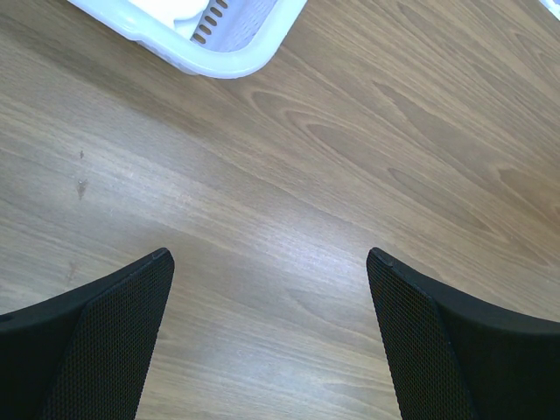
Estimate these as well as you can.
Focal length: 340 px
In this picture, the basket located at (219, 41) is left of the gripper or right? Left, judging by the image.
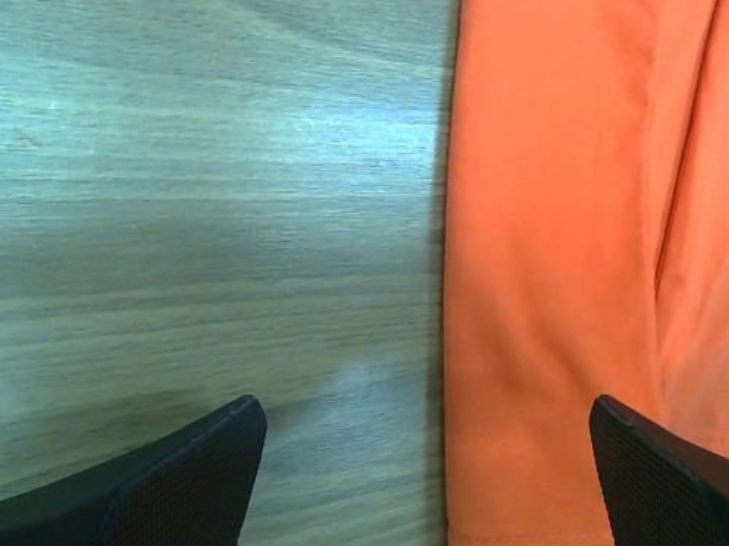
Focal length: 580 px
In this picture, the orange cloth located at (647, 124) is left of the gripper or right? Right, judging by the image.
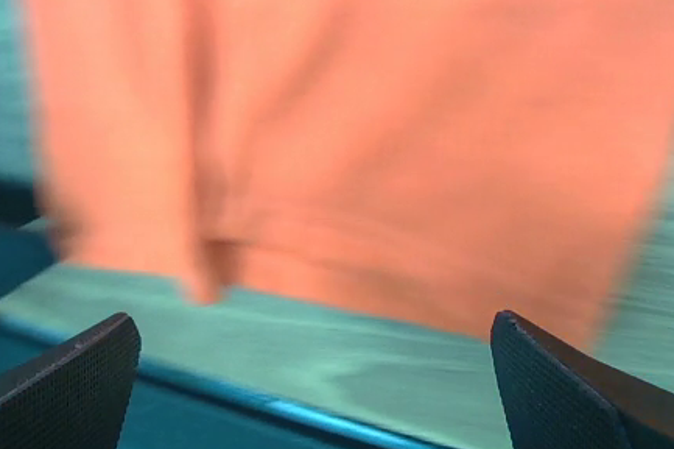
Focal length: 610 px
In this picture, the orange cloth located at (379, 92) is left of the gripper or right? Right, judging by the image.
